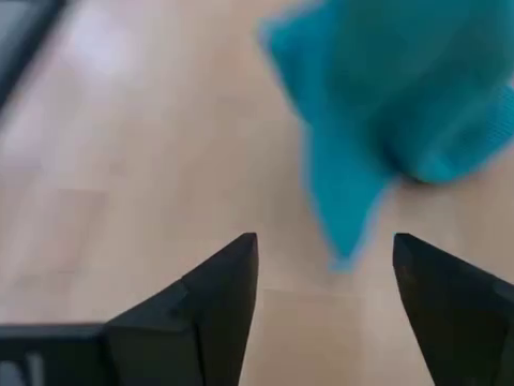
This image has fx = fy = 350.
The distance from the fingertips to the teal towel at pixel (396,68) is 65 millimetres.
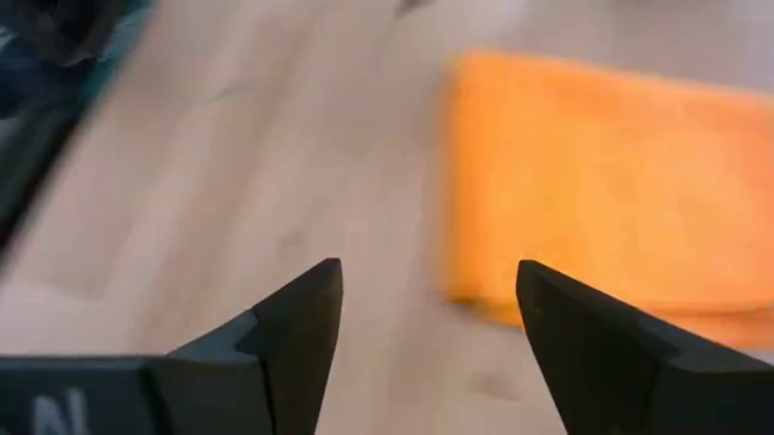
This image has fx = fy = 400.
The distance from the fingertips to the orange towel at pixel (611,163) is 173 millimetres.
